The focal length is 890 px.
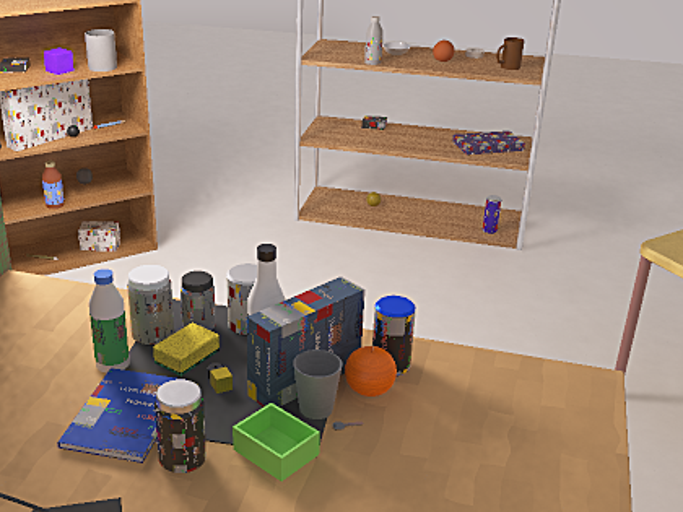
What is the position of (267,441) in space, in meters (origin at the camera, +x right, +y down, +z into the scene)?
(-0.111, 0.276, 1.312)

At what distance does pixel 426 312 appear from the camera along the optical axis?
282.2 centimetres

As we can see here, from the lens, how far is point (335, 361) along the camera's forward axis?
1.37m

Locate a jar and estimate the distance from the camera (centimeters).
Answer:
[181, 426], 120.4 centimeters

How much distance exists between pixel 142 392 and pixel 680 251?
1.44 meters

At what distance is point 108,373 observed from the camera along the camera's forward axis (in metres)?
1.43

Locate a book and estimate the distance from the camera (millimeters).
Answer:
(117, 416), 1331 millimeters

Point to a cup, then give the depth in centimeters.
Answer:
[316, 389], 133.2 centimeters

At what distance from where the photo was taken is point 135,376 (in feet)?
4.67

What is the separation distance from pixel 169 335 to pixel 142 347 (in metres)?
0.05

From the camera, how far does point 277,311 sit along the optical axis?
1360 mm

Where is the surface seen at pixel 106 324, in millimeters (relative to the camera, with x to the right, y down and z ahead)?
(-378, 111, 1404)

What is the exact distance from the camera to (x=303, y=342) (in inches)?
54.01

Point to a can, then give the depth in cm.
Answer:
[395, 329], 143.5 cm

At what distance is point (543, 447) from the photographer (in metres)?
1.34

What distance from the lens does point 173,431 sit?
1.21 m
